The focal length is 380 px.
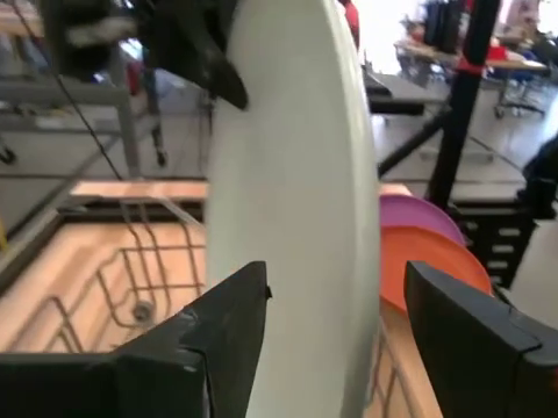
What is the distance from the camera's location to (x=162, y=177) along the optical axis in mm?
2684

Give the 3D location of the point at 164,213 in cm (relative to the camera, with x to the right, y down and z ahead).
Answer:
(-22.1, 0.8, 74.8)

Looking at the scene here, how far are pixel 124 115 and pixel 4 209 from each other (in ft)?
2.959

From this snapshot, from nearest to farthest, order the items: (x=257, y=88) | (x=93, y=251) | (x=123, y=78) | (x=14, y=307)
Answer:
1. (x=257, y=88)
2. (x=14, y=307)
3. (x=93, y=251)
4. (x=123, y=78)

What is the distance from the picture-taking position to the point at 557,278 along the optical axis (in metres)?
1.967

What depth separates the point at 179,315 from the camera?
70mm

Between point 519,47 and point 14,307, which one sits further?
point 519,47

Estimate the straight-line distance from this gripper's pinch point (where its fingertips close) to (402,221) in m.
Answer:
0.595

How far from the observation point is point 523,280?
1943 mm

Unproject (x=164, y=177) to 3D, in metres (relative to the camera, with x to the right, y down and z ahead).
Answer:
(-0.791, -0.222, 2.684)

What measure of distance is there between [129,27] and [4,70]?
10.419ft

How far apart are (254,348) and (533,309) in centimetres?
212.9

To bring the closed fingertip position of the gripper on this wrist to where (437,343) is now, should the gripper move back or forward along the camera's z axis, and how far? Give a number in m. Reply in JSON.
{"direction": "back", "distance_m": 0.024}

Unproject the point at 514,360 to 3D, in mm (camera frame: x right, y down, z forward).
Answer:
(38, 25, 58)

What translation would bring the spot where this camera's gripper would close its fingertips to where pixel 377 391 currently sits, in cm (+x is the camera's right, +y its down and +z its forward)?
(9.4, 18.9, 31.1)

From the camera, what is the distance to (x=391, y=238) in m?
0.630

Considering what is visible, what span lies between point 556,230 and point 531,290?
32.77 inches

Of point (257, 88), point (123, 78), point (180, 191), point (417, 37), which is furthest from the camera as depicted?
point (417, 37)

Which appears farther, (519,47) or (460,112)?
(519,47)

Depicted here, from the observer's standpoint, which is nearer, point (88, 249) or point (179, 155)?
point (88, 249)

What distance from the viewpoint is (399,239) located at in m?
0.628

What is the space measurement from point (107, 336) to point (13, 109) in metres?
2.852

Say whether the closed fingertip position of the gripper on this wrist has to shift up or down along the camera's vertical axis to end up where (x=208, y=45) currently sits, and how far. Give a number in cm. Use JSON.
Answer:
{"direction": "up", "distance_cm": 13.2}

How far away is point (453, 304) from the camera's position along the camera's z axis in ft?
0.250

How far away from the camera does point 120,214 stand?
2.402 ft

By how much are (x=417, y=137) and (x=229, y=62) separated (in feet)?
1.779

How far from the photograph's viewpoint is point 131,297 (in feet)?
1.798
